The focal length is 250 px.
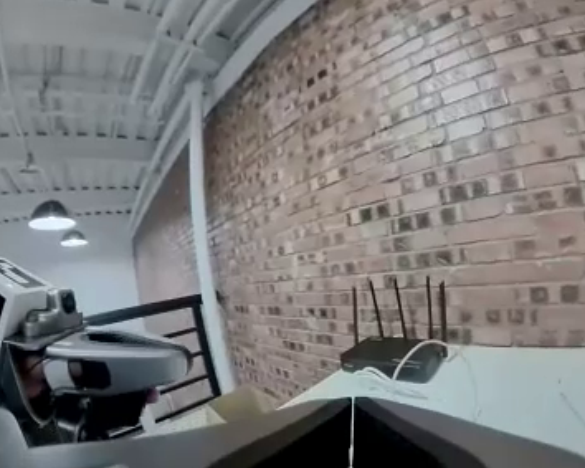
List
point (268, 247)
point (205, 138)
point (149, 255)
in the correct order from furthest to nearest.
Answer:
1. point (149, 255)
2. point (205, 138)
3. point (268, 247)

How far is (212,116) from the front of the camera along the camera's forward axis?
188.9cm

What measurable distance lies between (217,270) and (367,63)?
1.549 meters

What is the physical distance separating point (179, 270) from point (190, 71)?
5.920 feet

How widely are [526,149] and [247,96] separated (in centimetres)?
145.6

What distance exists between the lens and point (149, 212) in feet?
12.306

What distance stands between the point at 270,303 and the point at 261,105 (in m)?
1.061

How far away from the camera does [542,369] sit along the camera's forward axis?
0.995 feet

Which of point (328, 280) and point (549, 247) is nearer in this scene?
point (549, 247)

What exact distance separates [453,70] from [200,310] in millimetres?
1858

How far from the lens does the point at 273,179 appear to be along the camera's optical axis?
4.112ft

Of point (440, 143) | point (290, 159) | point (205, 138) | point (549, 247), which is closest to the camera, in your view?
point (549, 247)

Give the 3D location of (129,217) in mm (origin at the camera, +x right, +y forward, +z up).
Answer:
(-3060, 4575, 381)

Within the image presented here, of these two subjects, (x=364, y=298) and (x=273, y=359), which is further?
(x=273, y=359)

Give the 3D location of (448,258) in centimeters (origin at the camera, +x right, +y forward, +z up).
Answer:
(43.6, 60.7, -5.9)

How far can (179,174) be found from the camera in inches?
99.50

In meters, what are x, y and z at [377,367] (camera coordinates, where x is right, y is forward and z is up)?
(0.191, 0.507, -0.316)

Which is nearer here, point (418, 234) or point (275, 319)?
point (418, 234)

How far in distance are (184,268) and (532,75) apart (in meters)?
2.732

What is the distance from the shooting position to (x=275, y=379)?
1.309 m

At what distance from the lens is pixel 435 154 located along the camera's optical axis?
644 mm

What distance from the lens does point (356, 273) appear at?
2.846 ft

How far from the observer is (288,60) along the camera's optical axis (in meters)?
1.182
